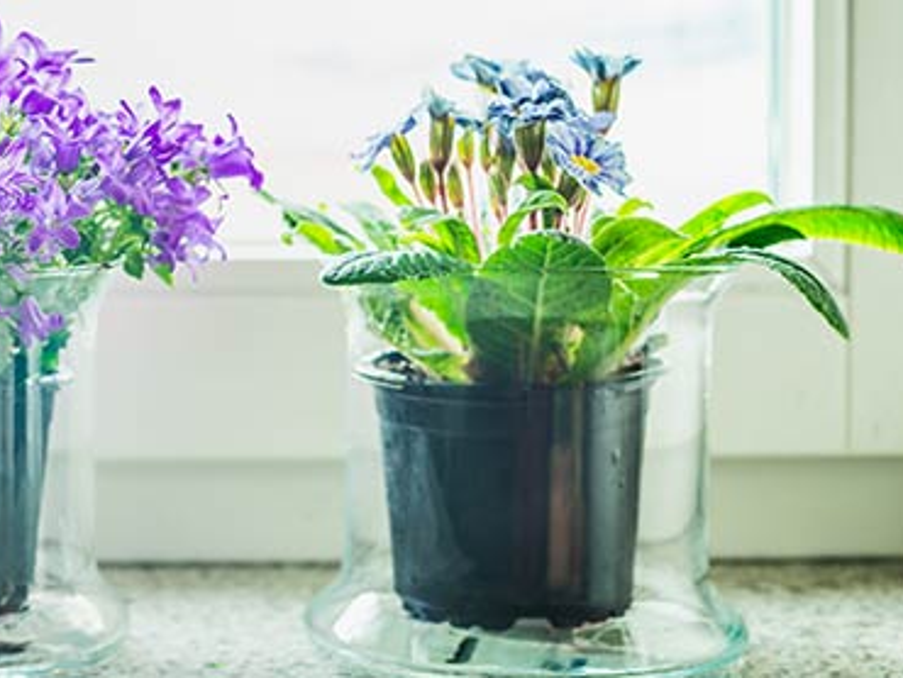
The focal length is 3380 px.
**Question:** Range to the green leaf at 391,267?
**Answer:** The depth is 1.129 m.

